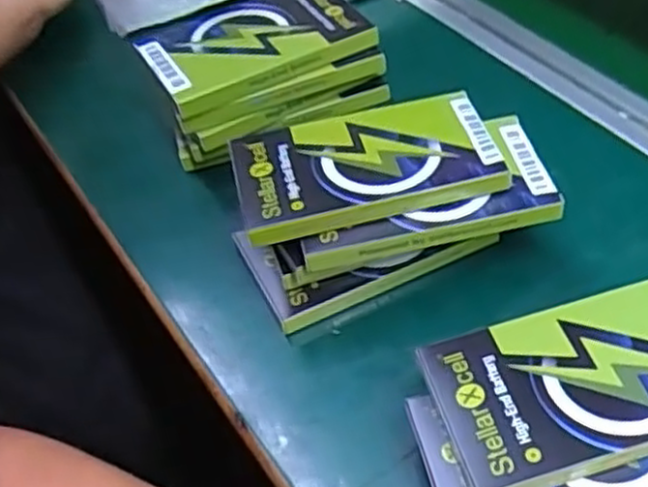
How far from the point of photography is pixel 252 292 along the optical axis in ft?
1.471

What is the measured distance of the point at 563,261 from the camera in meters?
0.422

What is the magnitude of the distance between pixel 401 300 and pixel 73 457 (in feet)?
0.599

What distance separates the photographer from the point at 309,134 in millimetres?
420

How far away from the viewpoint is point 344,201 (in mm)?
378

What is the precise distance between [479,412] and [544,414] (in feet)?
0.086

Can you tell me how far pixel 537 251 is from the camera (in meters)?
0.426

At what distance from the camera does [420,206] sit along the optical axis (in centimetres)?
38.3

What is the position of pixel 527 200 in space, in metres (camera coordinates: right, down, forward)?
(0.106, -0.022, 0.384)

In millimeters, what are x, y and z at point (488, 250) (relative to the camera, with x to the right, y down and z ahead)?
(95, 4, 425)

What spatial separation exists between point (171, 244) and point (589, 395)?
0.930 ft

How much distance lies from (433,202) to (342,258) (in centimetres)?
5.4

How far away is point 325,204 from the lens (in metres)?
0.379

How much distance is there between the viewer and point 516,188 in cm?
38.8

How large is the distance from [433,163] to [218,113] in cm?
15.1

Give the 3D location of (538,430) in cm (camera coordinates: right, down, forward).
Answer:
(8.6, 7.4, 28.8)

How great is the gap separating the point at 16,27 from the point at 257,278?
282 mm

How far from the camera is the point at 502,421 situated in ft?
0.963
